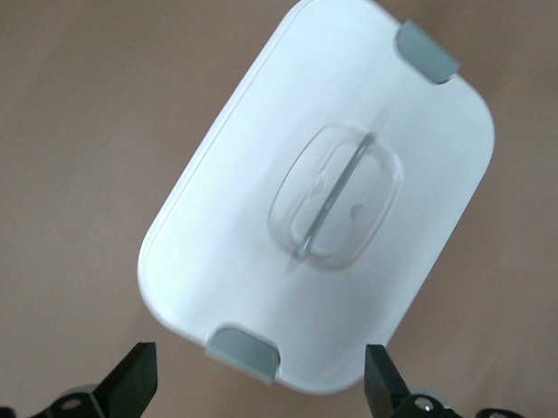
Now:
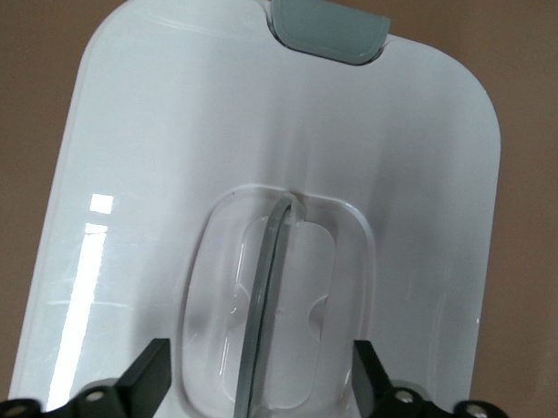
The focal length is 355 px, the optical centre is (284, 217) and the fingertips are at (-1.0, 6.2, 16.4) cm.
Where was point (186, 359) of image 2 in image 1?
[277, 201]
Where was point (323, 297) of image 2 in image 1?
[362, 202]
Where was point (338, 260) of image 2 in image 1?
[378, 185]
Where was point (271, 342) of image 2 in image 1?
[326, 213]
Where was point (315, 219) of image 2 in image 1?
[376, 156]
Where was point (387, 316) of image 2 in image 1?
[391, 227]
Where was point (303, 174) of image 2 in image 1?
[380, 127]
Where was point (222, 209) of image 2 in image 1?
[330, 127]
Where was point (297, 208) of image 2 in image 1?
[370, 146]
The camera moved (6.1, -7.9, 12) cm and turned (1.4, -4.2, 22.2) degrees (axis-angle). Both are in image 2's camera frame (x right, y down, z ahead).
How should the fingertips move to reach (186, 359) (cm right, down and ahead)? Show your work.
Same point in image 1: (277, 201)
Lens distortion: small
Corrected for the turn = (277, 201) rotated by (-1.4, 4.2, -22.2) degrees = (299, 208)
Parallax in y = 208 − 359 = -151 px
Pixels from centre = 208 − 217 = -9 px
Depth = (focal length × move down − pixels from centre × move ahead) / parallax = (355 × (-7.9) − (-9) × 12) / (-151) = (-2804.5 − (-108)) / (-151) = -2696.5 / (-151) = 17.9 cm
Right of the camera = (x − centre x) × depth / focal length = (186 − 284) × 17.9 / 355 = -4.9 cm
Down from the camera = (y − centre y) × depth / focal length = (359 − 217) × 17.9 / 355 = 7.2 cm
From the fingertips = (right, down, depth) − fingertips = (-4.9, 7.2, 17.9) − (-1.0, 6.2, 16.4) = (-3.9, 1.0, 1.5) cm
Between the fingers? maybe
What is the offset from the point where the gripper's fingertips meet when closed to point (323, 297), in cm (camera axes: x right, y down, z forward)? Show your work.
Same point in image 1: (362, 202)
Lens distortion: small
Corrected for the turn = (362, 202) rotated by (-1.4, 4.2, -22.2) degrees = (379, 176)
Parallax in y = 176 − 297 = -121 px
Pixels from centre = 176 − 217 = -41 px
Depth = (focal length × move down − pixels from centre × move ahead) / parallax = (355 × (-7.9) − (-41) × 12) / (-121) = (-2804.5 − (-492)) / (-121) = -2312.5 / (-121) = 19.1 cm
Right of the camera = (x − centre x) × depth / focal length = (323 − 284) × 19.1 / 355 = 2.1 cm
Down from the camera = (y − centre y) × depth / focal length = (297 − 217) × 19.1 / 355 = 4.3 cm
From the fingertips = (right, down, depth) − fingertips = (2.1, 4.3, 19.1) − (-1.0, 6.2, 16.4) = (3.1, -1.9, 2.7) cm
Between the fingers? no
